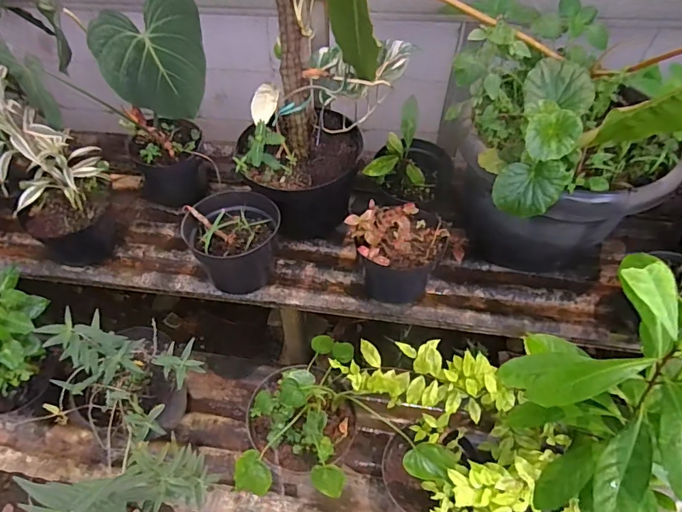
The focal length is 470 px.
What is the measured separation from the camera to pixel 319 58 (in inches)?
39.85

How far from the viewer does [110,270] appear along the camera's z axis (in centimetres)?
101.5

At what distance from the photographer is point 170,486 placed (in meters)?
0.708

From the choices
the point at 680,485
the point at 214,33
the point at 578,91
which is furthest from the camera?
the point at 214,33

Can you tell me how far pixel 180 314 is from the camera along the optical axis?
1838 mm

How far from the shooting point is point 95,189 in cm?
101.8

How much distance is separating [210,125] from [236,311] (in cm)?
74.1

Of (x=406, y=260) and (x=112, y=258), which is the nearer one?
(x=406, y=260)

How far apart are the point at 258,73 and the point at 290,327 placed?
3.817ft

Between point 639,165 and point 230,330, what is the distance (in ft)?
4.751

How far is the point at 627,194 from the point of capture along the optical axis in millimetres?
760

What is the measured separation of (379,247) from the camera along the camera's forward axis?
91.1 centimetres

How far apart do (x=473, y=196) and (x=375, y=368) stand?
1.327ft

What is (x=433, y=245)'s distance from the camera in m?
0.901

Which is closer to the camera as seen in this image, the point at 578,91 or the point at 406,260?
the point at 578,91

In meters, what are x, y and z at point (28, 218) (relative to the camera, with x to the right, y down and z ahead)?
(-0.680, -0.081, 0.976)

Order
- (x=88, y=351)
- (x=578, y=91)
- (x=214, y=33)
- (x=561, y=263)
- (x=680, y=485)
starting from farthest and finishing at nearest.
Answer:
1. (x=214, y=33)
2. (x=561, y=263)
3. (x=88, y=351)
4. (x=578, y=91)
5. (x=680, y=485)

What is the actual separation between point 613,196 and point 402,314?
1.362 feet

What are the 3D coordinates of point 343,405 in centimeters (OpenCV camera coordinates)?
(0.5, 31.6, 97.2)

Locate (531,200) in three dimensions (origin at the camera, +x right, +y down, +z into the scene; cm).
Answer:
(29.2, -8.4, 74.2)

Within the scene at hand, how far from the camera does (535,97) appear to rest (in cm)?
72.3

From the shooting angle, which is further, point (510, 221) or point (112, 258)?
point (112, 258)

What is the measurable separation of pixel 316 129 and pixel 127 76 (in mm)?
394
